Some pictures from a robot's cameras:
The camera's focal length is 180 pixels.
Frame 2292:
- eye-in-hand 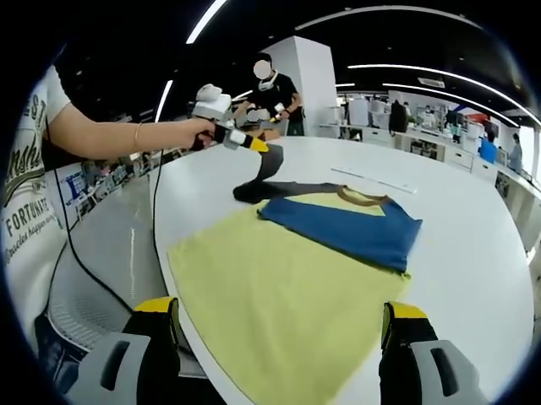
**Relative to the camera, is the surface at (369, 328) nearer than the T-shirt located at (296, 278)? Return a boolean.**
true

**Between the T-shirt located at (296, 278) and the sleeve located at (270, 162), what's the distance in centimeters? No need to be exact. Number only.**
27

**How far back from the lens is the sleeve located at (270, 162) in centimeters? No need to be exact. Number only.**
40

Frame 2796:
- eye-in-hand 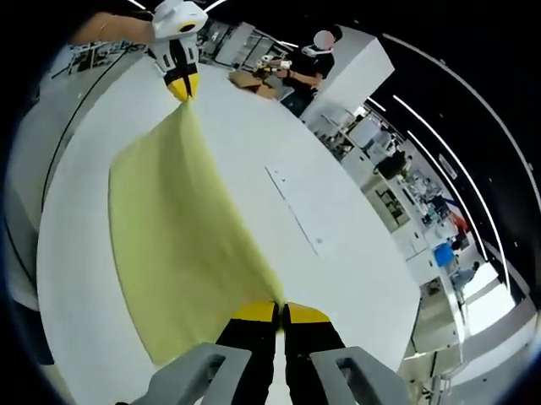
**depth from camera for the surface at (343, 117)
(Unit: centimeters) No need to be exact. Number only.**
216

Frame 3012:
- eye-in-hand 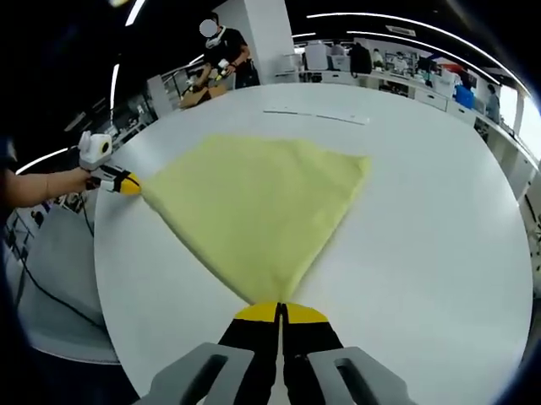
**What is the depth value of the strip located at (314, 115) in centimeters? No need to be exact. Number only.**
37

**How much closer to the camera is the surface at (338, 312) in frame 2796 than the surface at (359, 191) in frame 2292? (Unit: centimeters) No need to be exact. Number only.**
10

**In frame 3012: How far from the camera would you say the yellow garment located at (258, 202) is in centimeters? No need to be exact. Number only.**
19

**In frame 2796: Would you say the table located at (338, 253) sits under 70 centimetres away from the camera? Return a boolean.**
true

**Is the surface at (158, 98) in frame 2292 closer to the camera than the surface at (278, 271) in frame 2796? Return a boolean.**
false

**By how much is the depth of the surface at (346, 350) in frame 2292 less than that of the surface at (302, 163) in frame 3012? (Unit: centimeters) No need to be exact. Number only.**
10

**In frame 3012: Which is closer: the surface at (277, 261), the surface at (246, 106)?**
surface at (277, 261)

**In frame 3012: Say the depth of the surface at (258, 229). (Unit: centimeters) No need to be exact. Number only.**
17

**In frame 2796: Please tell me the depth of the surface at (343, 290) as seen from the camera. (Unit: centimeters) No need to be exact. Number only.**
37

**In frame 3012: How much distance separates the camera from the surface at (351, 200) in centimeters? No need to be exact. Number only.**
18

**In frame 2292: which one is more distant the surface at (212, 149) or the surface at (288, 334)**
surface at (212, 149)

